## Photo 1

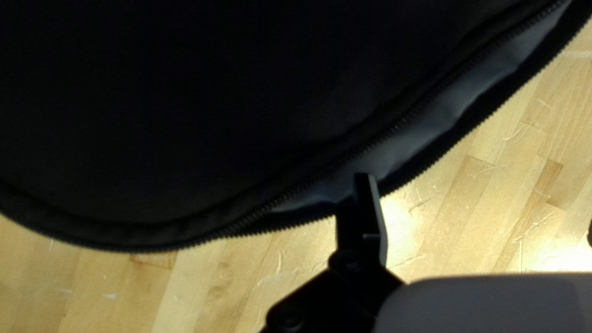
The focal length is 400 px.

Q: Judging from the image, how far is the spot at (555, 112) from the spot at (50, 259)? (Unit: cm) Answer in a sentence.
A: That's roughly 35.2 cm.
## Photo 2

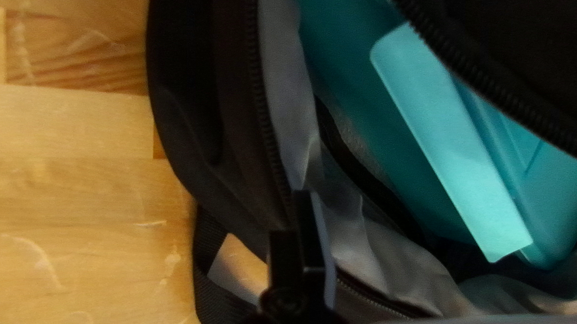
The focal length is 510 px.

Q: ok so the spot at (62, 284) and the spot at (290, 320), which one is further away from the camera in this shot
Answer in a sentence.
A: The spot at (62, 284) is further away.
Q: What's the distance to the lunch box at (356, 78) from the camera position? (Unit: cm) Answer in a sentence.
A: The camera is 22.2 cm from the lunch box at (356, 78).
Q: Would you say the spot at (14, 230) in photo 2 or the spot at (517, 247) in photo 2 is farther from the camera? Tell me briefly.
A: Farther: the spot at (517, 247) in photo 2
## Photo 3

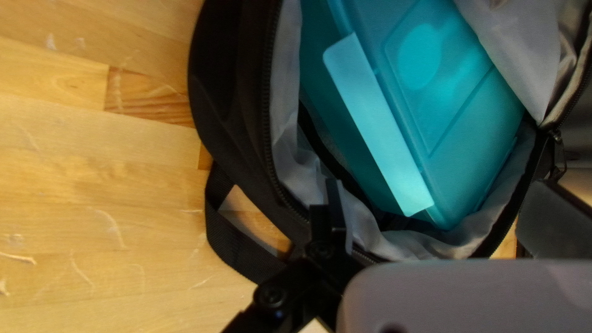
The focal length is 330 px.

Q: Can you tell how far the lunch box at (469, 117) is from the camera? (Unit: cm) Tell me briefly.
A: Depth: 24.6 cm.
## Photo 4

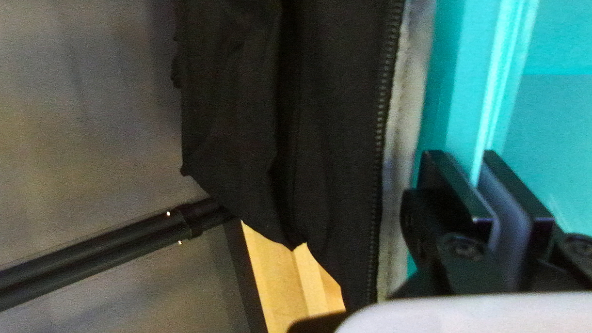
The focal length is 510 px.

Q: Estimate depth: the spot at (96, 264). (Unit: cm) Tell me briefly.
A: Roughly 65.6 cm.
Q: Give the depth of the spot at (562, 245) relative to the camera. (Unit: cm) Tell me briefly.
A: Somewhere near 12.1 cm.
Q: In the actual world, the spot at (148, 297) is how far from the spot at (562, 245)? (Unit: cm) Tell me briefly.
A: About 65.0 cm, straight-line.
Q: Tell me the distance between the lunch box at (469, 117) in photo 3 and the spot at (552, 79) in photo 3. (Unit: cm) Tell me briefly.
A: Around 7.4 cm.
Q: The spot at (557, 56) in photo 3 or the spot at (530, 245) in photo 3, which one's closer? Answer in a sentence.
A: The closer one is the spot at (530, 245) in photo 3.
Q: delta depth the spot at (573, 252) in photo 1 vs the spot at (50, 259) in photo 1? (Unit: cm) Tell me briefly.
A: Just about 7.0 cm.
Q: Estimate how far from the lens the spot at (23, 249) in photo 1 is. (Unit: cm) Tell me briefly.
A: 25.0 cm.
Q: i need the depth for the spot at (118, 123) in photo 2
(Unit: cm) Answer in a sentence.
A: That's 21.1 cm.
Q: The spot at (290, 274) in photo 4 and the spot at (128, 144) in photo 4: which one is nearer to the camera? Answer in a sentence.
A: That's the spot at (290, 274) in photo 4.
